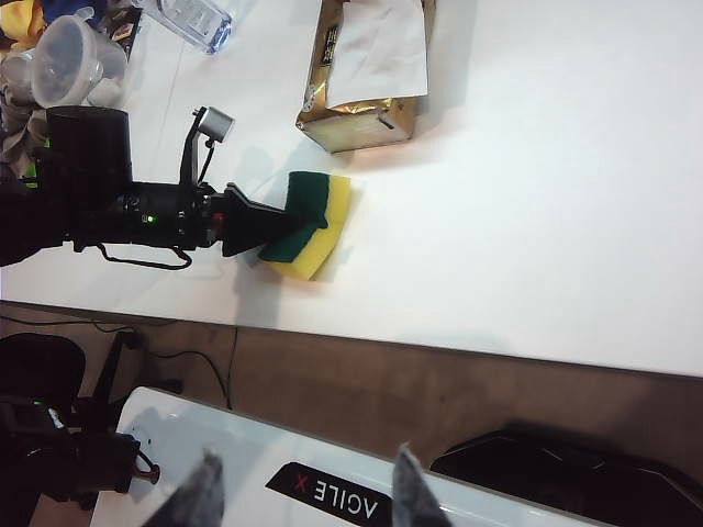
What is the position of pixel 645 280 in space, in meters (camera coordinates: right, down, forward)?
(0.170, 0.011, 0.297)

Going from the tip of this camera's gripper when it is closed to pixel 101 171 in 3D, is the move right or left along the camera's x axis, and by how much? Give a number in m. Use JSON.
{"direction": "left", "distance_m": 0.203}

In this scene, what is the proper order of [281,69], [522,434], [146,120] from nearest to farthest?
[281,69] → [146,120] → [522,434]

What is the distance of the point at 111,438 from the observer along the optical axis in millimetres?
536

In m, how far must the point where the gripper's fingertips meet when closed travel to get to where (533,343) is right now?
0.263

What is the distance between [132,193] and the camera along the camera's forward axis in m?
0.434

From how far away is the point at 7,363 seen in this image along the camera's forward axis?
1591 millimetres

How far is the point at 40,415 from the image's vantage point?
19.38 inches

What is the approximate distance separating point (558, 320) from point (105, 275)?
64.6 centimetres

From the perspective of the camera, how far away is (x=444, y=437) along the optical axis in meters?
1.202

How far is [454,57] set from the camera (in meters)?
0.432

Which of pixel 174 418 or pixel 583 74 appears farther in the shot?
pixel 174 418

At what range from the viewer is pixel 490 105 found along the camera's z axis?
39.6 centimetres

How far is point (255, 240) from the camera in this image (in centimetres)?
46.6

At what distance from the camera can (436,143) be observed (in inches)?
16.54

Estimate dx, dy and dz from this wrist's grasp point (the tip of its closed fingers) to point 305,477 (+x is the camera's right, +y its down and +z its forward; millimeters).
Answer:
(-34, 140, 316)

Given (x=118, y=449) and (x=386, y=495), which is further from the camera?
(x=118, y=449)

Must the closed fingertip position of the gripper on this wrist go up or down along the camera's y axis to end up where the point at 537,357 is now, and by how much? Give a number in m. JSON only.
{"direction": "down", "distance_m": 0.025}

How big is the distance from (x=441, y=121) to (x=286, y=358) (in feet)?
4.211

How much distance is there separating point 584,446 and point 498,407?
0.192 metres

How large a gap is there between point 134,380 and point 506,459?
1650 millimetres

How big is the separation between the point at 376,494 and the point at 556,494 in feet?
2.337

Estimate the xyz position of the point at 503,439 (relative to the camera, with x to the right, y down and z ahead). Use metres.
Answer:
(0.301, 0.367, 1.035)

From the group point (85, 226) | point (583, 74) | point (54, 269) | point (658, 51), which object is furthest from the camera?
point (54, 269)

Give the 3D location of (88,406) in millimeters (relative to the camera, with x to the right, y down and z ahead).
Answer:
(-1048, 563, 1953)

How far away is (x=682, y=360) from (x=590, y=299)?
0.194 ft

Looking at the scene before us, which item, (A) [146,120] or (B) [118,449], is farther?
(A) [146,120]
